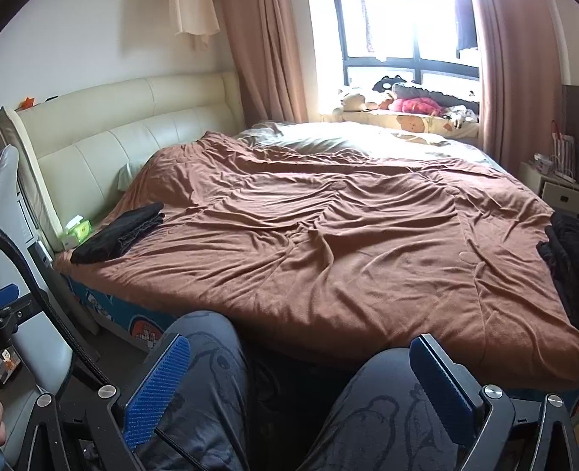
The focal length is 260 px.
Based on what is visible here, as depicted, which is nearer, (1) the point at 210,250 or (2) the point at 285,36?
(1) the point at 210,250

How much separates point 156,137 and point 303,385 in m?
1.570

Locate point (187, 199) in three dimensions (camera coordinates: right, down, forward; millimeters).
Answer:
(-395, -144, 1004)

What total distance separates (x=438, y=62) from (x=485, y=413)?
2571 mm

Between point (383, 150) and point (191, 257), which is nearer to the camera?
point (191, 257)

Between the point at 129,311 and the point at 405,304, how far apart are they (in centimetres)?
61.9

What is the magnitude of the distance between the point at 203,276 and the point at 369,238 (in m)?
0.351

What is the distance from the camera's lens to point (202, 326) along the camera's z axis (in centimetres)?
38.2

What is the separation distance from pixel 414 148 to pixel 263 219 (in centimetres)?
96.9

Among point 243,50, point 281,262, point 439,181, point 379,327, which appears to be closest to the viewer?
point 379,327

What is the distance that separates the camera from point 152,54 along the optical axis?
1.329 m

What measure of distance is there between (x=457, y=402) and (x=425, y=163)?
1.149 metres

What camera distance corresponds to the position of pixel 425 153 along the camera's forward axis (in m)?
1.160

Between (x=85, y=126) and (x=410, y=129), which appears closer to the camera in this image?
(x=85, y=126)

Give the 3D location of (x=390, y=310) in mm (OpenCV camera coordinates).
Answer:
(154, 112, 382)

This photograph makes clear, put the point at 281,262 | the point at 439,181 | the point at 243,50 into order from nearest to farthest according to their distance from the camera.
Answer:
the point at 281,262
the point at 439,181
the point at 243,50

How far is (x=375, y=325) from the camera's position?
365 millimetres

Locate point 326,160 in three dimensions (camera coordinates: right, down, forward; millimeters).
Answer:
(158, -332, 1159)

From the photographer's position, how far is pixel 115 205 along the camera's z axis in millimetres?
1183

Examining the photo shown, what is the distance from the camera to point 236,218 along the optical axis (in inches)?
30.11

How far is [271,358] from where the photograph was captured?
0.450m

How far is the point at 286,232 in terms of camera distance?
0.644m

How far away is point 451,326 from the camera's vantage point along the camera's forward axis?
33.2 centimetres
